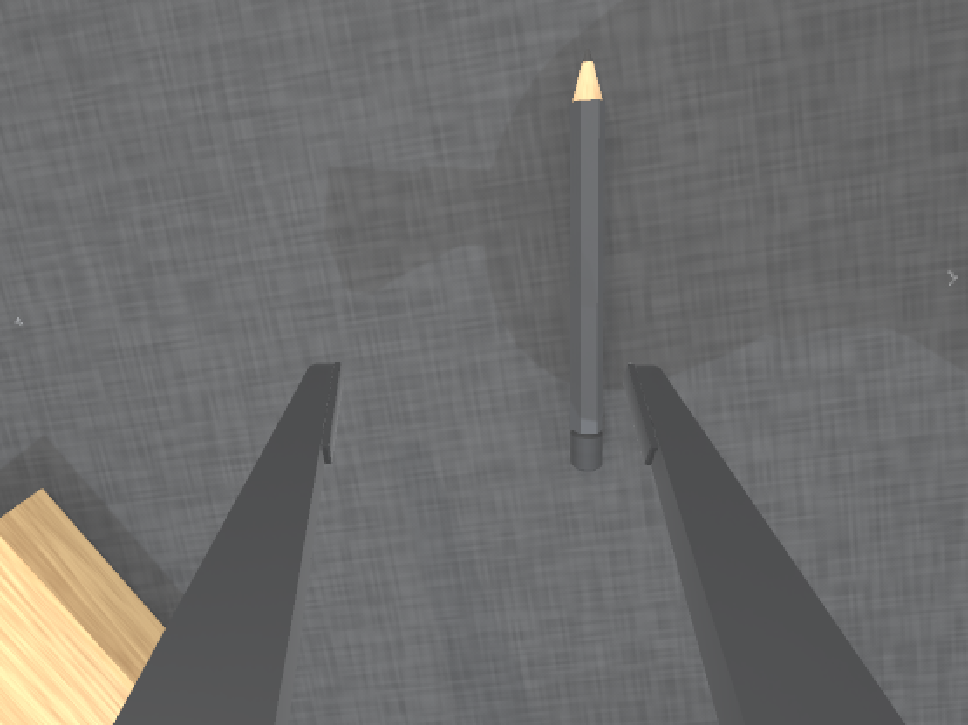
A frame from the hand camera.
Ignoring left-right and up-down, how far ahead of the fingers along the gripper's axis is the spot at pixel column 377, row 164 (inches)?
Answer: roughly 1.6 in
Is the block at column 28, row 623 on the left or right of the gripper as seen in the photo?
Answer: left
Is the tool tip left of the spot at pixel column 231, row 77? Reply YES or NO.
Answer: NO
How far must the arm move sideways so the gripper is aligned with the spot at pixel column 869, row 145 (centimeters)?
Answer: right 8.6 cm
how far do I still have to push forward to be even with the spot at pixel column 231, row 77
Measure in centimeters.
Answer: roughly 5.3 cm
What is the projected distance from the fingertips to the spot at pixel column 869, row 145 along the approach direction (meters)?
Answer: roughly 0.037 m
